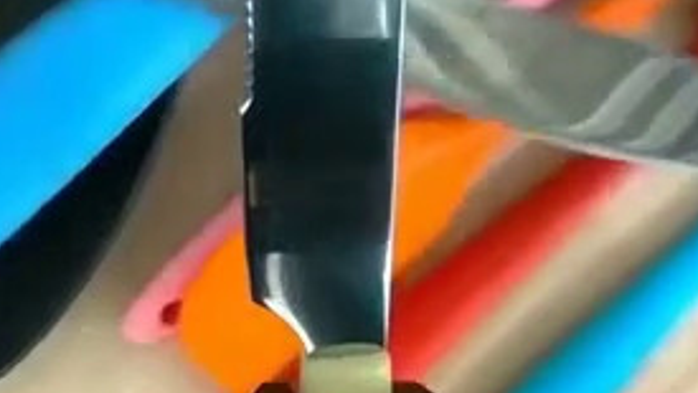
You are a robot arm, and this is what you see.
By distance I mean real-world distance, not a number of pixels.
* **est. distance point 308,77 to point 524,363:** 11.0 cm
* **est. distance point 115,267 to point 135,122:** 2.9 cm
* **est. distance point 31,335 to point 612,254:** 12.2 cm
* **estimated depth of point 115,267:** 15.4 cm
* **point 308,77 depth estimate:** 9.2 cm
